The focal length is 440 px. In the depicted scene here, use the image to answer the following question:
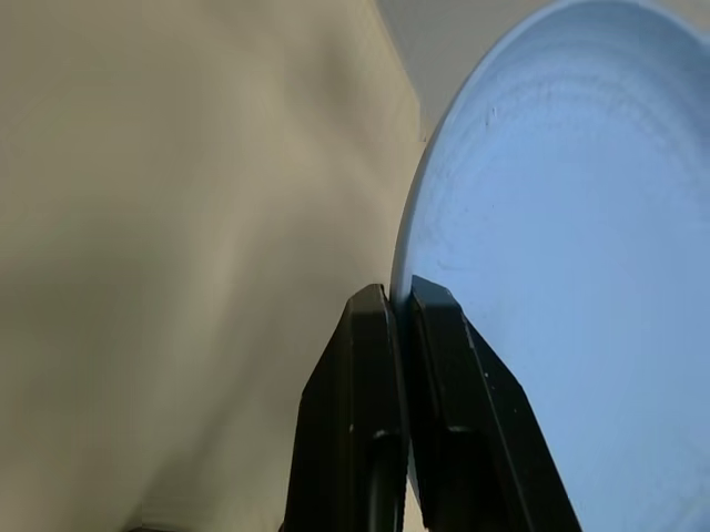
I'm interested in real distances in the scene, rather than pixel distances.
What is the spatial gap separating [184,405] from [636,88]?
21.2 centimetres

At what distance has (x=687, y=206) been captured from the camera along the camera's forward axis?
0.166 m

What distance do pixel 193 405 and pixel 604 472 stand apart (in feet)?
0.525

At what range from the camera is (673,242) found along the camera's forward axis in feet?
0.531

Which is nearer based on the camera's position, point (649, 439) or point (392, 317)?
point (392, 317)

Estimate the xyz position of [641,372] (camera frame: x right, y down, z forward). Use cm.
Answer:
(9.8, 3.7, 14.6)

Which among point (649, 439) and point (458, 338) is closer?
point (458, 338)

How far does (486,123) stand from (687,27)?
0.080 m

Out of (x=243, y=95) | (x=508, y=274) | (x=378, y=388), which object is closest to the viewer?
(x=378, y=388)

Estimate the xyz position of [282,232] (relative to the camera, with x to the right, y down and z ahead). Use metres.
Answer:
(-0.044, -0.021, 0.282)

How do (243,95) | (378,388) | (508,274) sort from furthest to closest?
(243,95) → (508,274) → (378,388)

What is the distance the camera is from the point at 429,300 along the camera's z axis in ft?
0.264

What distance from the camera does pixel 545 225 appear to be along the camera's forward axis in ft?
0.440

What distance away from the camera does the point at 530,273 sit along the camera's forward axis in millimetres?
129

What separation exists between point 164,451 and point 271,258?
0.122m

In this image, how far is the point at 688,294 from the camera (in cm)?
16.3

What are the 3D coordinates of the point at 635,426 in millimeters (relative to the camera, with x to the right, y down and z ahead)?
(94, 53, 143)

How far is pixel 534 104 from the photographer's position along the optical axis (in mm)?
129

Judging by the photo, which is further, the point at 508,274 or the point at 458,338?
the point at 508,274

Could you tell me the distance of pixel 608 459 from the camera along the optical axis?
0.447 ft

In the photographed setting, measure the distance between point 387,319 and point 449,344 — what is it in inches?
0.43

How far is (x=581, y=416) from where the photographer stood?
0.435 feet
